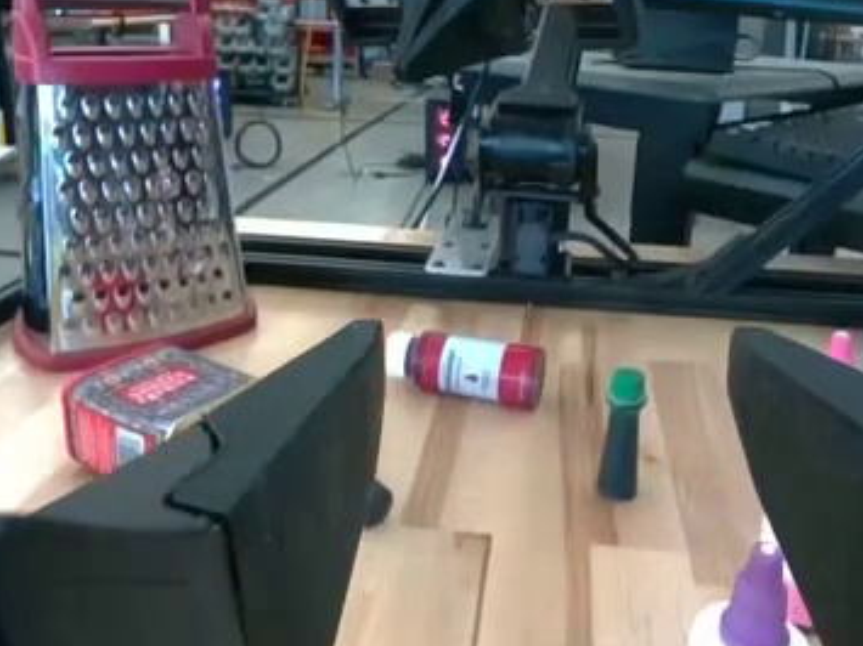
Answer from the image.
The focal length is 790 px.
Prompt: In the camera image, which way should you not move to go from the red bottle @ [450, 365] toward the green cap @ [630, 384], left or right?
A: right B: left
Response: B

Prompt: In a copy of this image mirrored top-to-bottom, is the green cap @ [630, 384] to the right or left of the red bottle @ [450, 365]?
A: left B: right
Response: B

